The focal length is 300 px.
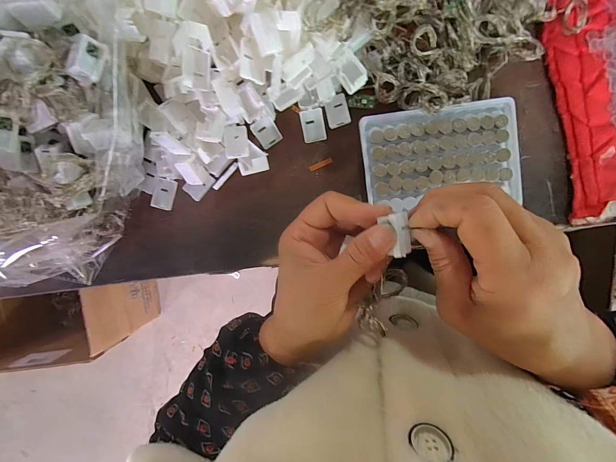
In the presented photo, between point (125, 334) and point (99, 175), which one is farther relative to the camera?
point (125, 334)

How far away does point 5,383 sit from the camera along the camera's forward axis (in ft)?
3.384

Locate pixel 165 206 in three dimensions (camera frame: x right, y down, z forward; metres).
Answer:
(-0.130, -0.022, 0.271)

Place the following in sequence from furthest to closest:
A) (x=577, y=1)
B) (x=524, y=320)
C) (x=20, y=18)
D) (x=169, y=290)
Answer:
1. (x=169, y=290)
2. (x=577, y=1)
3. (x=20, y=18)
4. (x=524, y=320)

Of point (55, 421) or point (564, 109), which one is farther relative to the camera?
point (55, 421)

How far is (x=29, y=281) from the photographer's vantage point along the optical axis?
0.638 feet

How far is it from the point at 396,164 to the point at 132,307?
917 mm

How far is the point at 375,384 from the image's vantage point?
208 millimetres

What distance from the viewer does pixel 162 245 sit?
0.285m

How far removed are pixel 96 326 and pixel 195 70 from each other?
2.574 ft

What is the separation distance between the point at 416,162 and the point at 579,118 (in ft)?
0.472

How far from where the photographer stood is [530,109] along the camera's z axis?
0.873 feet

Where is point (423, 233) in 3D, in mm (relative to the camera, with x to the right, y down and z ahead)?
(70, 2, 182)

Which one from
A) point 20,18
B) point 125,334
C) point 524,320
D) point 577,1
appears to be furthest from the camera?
point 125,334

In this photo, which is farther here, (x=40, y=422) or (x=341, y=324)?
(x=40, y=422)

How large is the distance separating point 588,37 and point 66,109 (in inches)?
16.39

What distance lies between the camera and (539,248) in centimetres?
14.4

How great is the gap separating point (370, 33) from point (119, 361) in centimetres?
123.3

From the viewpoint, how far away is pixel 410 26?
0.233m

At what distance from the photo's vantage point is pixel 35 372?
1.036 meters

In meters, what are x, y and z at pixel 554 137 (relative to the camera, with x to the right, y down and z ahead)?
(0.219, -0.083, 0.267)

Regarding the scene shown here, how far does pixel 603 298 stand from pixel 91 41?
3.357 feet

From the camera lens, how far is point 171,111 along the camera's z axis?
0.790ft
